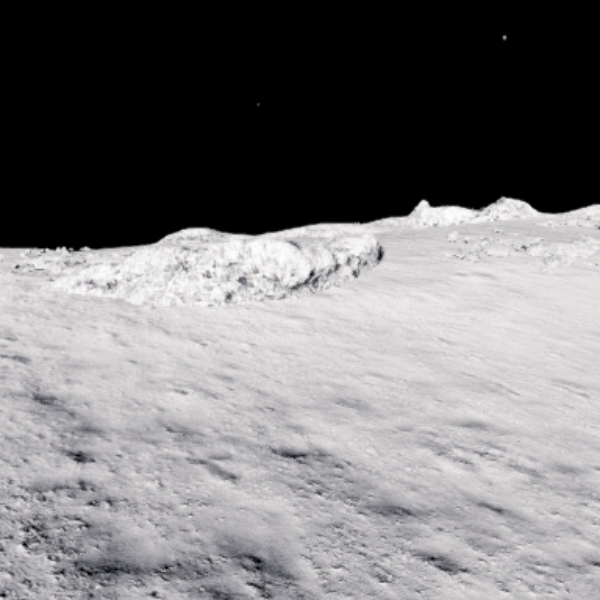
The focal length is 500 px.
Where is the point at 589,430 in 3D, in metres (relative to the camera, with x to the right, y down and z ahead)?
(6.55, 2.95, 11.50)

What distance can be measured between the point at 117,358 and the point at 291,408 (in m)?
5.60

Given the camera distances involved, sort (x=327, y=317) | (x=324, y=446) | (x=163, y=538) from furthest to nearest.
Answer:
(x=327, y=317) > (x=324, y=446) > (x=163, y=538)

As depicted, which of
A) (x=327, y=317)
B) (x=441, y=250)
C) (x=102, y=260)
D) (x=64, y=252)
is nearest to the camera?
(x=327, y=317)

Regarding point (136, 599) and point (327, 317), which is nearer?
point (136, 599)

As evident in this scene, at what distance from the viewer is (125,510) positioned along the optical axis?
703cm

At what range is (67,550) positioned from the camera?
6060 mm

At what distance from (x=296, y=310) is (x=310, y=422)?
9156mm

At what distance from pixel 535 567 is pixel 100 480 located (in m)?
6.33

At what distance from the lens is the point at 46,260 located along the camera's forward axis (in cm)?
2641

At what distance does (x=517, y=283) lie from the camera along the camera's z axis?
22.7m

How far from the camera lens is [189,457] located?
8765mm

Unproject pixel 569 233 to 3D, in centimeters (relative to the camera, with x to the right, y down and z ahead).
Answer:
(1757, -433, 3287)

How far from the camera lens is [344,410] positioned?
11.5m

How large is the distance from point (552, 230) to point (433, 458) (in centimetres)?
2960

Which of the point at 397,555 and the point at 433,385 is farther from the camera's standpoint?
the point at 433,385

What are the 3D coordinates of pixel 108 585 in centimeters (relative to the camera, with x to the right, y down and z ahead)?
(-212, 315, 555)

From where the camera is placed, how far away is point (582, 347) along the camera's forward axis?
16.6 meters

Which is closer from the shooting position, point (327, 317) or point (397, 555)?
point (397, 555)

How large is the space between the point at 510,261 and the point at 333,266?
10082 millimetres

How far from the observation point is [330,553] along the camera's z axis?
6.55 metres

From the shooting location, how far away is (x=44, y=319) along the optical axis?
1764 centimetres

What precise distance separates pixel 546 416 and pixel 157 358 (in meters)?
10.1
